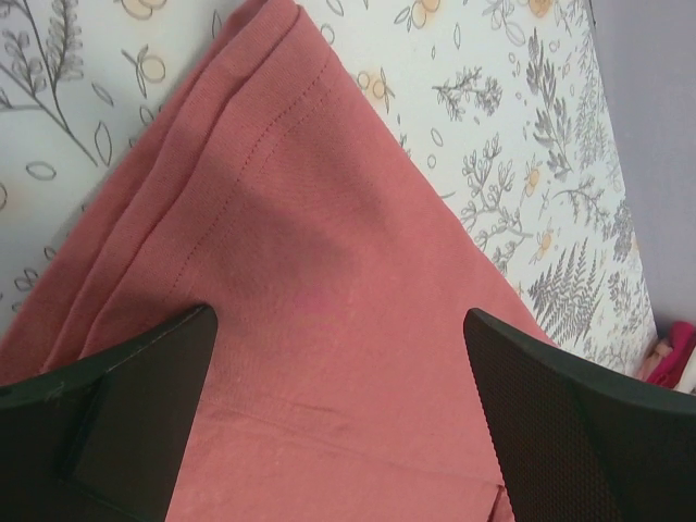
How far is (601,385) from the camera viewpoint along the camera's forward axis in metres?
0.080

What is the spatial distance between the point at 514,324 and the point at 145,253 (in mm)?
246

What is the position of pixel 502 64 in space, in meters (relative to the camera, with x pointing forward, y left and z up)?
(0.220, -0.085, 0.104)

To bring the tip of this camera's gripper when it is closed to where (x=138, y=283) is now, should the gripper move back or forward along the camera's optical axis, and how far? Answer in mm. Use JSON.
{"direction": "back", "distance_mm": 22}

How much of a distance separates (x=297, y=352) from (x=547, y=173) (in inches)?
8.21

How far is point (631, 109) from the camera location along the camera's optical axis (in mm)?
317

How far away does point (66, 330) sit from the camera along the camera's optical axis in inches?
4.73

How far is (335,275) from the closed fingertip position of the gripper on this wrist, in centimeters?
3.0

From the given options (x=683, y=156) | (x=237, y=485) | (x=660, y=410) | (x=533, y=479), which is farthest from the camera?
(x=683, y=156)

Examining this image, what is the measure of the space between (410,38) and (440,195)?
0.074 meters

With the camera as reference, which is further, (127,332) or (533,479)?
(127,332)

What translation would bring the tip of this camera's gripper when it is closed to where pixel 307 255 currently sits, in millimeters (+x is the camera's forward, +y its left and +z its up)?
(15, 11, 22)

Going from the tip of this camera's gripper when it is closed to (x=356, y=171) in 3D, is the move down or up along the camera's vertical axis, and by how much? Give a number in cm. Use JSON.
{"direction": "up", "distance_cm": 5.4}

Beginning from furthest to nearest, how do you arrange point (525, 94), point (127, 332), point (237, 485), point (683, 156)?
point (683, 156) → point (525, 94) → point (237, 485) → point (127, 332)

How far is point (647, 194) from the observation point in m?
0.387

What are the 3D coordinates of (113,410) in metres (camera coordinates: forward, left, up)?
(0.085, 0.046, -0.029)

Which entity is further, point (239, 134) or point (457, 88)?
point (457, 88)

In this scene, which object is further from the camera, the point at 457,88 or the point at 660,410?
the point at 457,88

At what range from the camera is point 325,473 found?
211 millimetres

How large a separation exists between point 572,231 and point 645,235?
6.91 inches

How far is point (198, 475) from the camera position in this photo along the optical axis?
0.161m

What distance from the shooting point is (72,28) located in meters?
0.108

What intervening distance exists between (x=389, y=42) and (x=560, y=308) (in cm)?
27.5

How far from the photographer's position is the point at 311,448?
0.199 metres

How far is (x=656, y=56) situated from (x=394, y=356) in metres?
0.258

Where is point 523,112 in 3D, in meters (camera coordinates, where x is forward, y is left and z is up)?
(0.243, -0.106, 0.087)

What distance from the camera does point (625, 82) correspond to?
299 millimetres
